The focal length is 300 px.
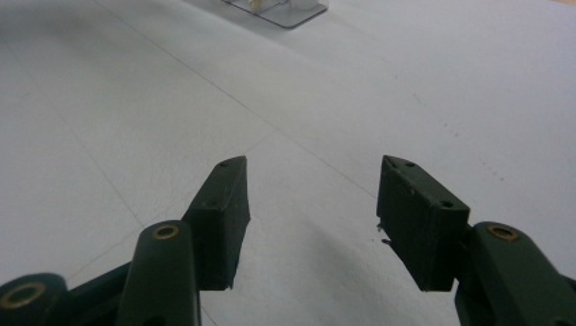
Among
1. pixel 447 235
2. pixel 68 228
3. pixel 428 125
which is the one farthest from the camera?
pixel 428 125

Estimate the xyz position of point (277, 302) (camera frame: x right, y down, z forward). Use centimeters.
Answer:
(-0.4, 5.8, 12.1)

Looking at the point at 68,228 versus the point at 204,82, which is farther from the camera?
the point at 204,82

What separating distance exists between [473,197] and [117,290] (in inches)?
6.17

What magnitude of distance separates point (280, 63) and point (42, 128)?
6.62 inches

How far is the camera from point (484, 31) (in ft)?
0.81

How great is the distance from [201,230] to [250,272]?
66 mm

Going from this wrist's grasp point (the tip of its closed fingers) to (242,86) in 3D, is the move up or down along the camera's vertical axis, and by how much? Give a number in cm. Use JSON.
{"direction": "up", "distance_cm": 6.1}

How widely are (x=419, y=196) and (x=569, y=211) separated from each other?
12.5 centimetres

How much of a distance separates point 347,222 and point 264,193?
44 mm

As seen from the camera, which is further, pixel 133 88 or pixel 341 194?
pixel 133 88

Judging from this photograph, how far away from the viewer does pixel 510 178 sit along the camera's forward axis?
0.509 ft

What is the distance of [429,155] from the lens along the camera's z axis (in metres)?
0.17

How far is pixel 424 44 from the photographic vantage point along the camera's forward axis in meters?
0.24

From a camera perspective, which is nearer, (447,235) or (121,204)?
(447,235)

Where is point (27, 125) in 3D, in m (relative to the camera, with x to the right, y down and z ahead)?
(-0.171, -0.024, 0.193)

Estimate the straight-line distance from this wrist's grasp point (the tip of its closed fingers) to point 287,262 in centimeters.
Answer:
4.3

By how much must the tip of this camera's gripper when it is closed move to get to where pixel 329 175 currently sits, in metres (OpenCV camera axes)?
(0.014, 0.001, 0.048)

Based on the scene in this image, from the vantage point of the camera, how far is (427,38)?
243 mm

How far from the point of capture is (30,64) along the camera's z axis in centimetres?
24.0

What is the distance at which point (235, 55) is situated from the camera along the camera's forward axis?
23.8cm

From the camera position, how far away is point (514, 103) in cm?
19.1

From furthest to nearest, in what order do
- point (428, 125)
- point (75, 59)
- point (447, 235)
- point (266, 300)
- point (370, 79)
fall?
point (75, 59) > point (370, 79) > point (428, 125) > point (266, 300) > point (447, 235)

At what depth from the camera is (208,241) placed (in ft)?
0.23

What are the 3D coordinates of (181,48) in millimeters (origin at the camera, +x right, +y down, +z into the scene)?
(-89, -96, 248)

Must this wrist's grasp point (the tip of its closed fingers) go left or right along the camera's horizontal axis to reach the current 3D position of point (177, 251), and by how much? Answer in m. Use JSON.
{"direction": "left", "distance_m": 0.032}
